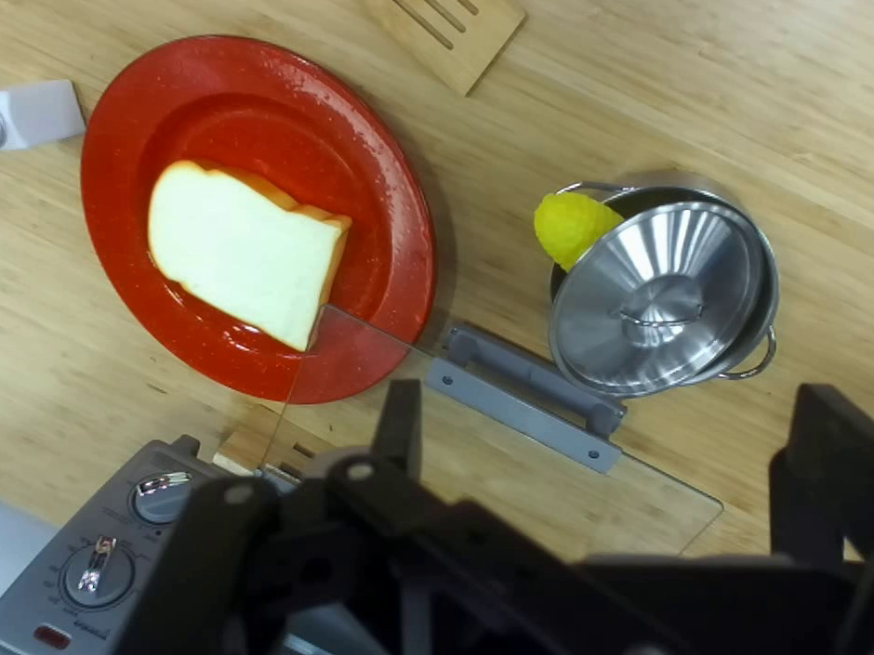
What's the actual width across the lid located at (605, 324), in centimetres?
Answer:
12.2cm
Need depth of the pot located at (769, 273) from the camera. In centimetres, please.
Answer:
36.1cm
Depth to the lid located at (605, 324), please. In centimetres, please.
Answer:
35.9cm
